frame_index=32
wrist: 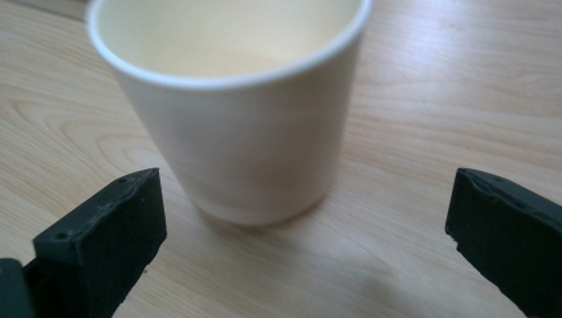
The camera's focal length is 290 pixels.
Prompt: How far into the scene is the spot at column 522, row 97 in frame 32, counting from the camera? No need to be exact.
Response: 17 centimetres.

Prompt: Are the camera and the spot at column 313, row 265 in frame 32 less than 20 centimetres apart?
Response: Yep.

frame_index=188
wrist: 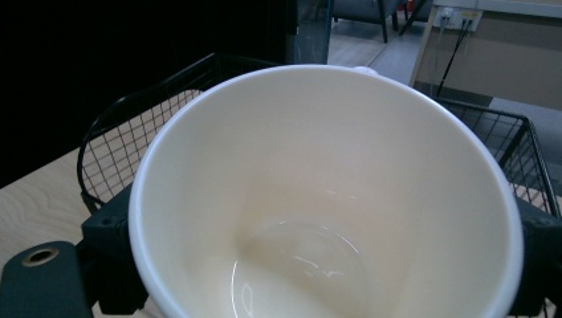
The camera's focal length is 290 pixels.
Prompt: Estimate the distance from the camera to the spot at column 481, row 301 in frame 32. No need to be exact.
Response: 12 centimetres.

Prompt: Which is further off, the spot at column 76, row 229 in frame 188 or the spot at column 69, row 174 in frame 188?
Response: The spot at column 69, row 174 in frame 188.

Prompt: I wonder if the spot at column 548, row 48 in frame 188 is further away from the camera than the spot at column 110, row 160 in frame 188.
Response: Yep.

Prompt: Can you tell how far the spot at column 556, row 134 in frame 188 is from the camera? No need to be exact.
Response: 169 centimetres.

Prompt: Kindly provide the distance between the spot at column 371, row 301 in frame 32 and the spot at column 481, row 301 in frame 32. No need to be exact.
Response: 5 centimetres.

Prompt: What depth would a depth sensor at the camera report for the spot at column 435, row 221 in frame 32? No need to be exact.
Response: 14 centimetres.

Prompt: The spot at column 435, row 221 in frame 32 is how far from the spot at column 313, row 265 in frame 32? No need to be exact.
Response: 6 centimetres.

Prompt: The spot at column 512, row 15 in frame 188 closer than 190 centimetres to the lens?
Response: Yep.

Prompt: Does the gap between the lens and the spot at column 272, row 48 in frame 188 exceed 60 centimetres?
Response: Yep.

